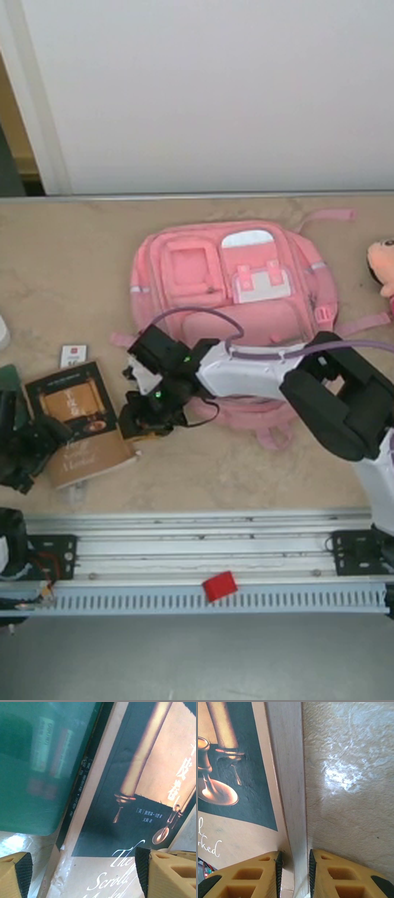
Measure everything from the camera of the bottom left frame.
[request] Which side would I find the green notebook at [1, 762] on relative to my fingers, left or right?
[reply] left
